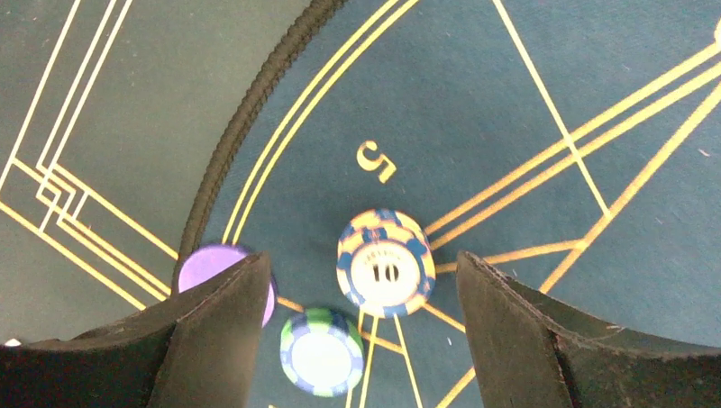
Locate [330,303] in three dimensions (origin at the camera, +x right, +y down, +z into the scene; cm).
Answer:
(-1.4, 4.7, 18.4)

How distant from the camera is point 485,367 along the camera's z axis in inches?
4.47

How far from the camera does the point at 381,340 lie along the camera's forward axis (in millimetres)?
186

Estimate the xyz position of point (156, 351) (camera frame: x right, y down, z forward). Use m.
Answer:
(-0.036, 0.026, 0.069)

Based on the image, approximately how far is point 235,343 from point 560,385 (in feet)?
0.269

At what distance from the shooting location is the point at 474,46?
0.144 m

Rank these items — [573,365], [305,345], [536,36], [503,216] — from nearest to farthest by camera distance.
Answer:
1. [573,365]
2. [536,36]
3. [503,216]
4. [305,345]

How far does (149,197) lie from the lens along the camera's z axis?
18.6cm

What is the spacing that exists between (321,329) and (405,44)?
126 mm

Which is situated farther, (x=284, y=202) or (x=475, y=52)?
(x=284, y=202)

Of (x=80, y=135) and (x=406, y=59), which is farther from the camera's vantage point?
(x=80, y=135)

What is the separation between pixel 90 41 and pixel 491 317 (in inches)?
7.57

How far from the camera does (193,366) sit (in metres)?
0.083

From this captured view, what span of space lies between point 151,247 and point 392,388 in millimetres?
139

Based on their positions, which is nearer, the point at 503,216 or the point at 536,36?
the point at 536,36

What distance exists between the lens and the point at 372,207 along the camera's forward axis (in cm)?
16.8

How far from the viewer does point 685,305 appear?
16.0 cm

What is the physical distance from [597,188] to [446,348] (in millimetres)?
96

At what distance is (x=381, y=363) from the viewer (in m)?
0.190

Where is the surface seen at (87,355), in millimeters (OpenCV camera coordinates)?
(-37, 20, 52)

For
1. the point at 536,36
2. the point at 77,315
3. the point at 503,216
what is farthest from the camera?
the point at 77,315

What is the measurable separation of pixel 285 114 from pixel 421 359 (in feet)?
0.423

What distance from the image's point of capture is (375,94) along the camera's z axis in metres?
0.154
